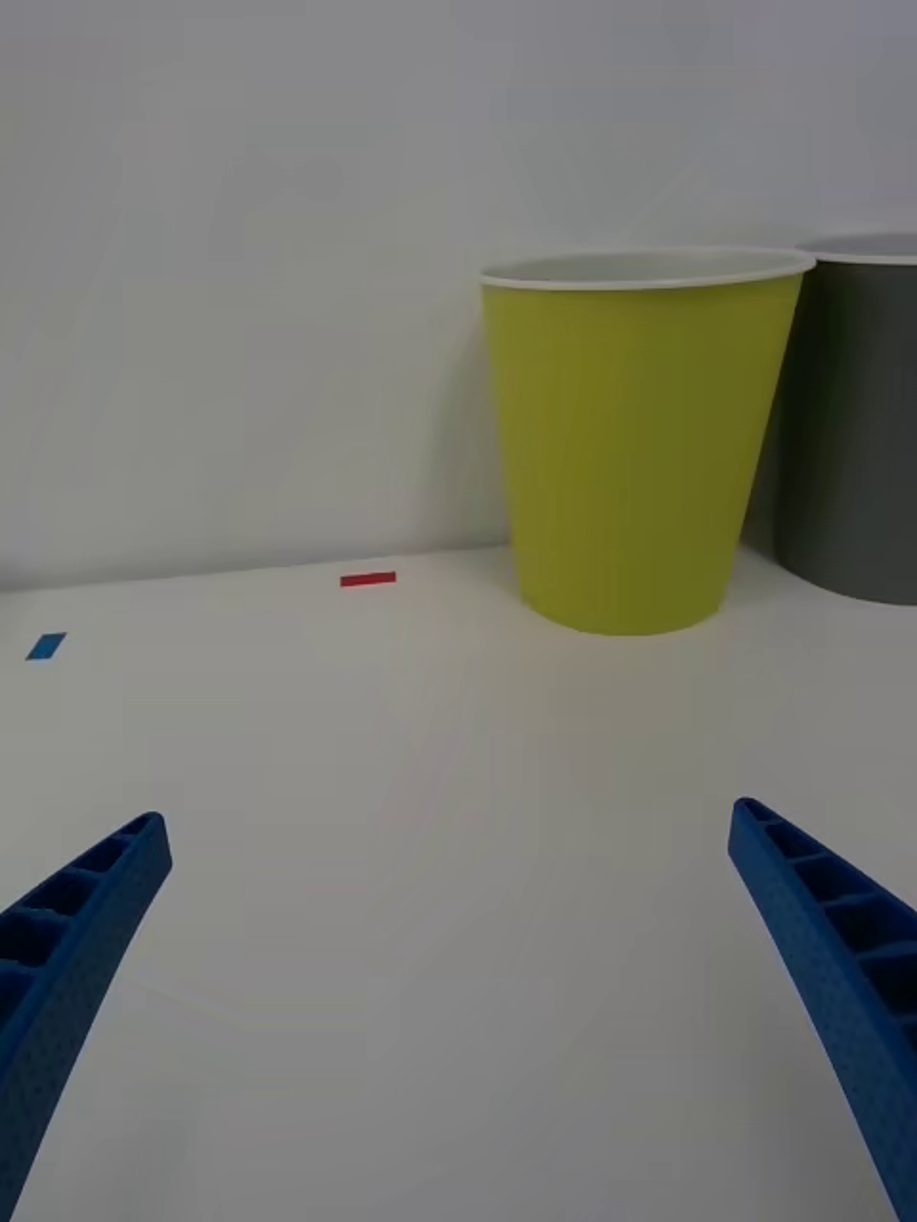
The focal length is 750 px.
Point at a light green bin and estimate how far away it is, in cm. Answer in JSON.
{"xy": [639, 451], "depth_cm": 44.9}
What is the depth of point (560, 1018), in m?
0.281
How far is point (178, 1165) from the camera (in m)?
0.247
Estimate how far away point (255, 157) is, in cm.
50.6
